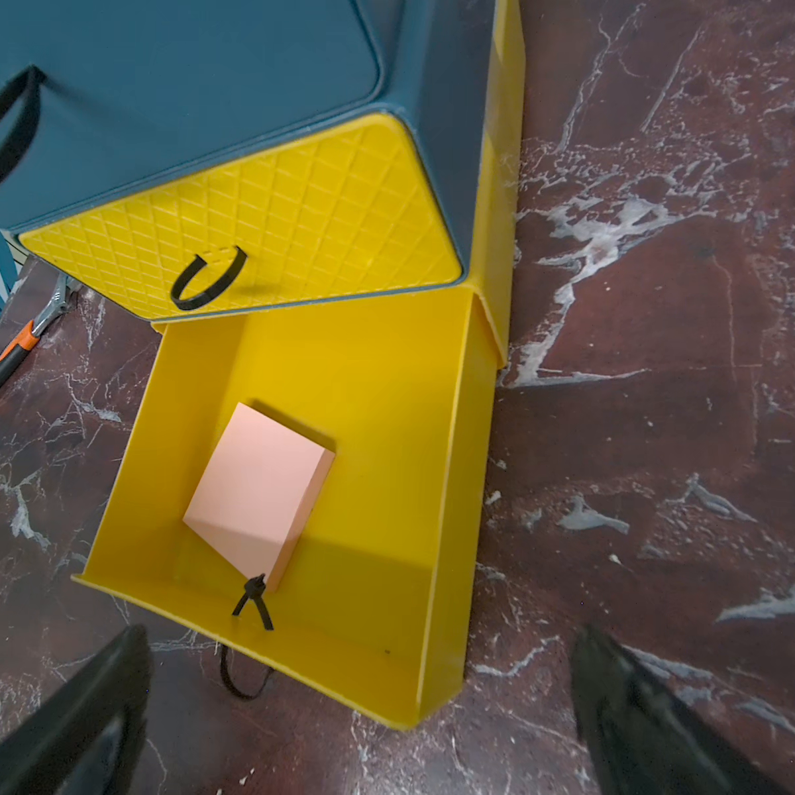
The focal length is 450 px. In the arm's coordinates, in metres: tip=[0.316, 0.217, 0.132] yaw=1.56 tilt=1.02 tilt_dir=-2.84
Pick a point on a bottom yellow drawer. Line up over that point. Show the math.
Bottom yellow drawer: at (375, 373)
Where the gripper would land: (484, 647)
Gap right in the picture ≈ -0.044 m
Gap up in the picture ≈ 0.131 m
Picture right, in the arm's axes = (cos(yaw), sin(yaw)) = (cos(1.56), sin(1.56)) = (0.011, 1.000)
Picture up, in the arm's axes = (-sin(yaw), cos(yaw)) = (-1.000, 0.011)
Move = gap right · picture right + gap up · picture up = -0.044 · (0.011, 1.000) + 0.131 · (-1.000, 0.011) = (-0.131, -0.043) m
Goal = tip + move = (0.316, 0.217) + (-0.131, -0.043) = (0.185, 0.174) m
Length of the move = √((-0.131)² + (-0.043)²) = 0.138 m
Lined up to begin with (within 0.02 m)? 0.138 ≥ 0.02, so no
